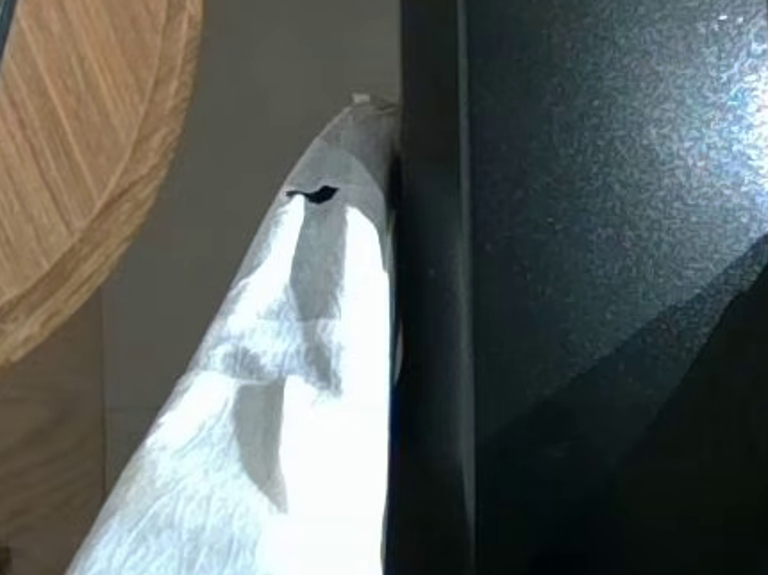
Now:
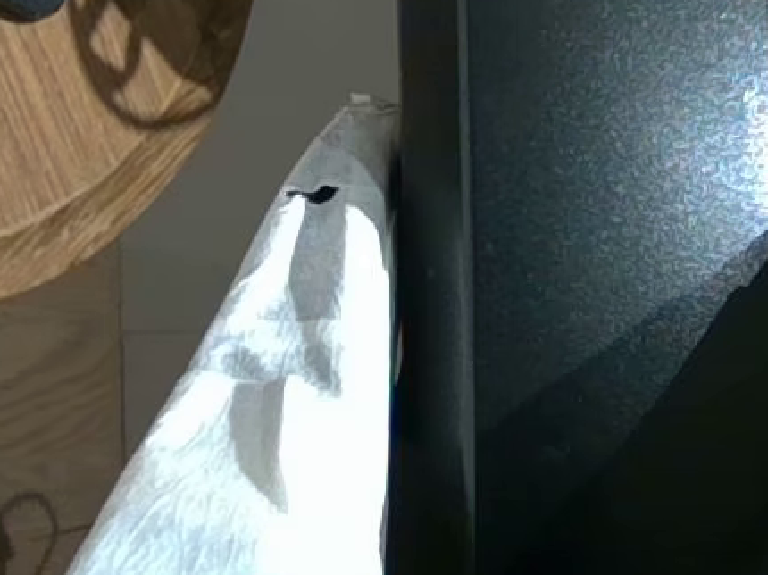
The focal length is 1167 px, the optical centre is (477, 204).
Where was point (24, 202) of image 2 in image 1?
out of view
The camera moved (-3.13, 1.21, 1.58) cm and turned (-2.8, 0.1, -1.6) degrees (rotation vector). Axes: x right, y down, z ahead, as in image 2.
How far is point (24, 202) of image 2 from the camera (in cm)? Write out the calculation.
Match in image 1: out of view, so can't triangulate
Estimated depth ~ 37.4 cm
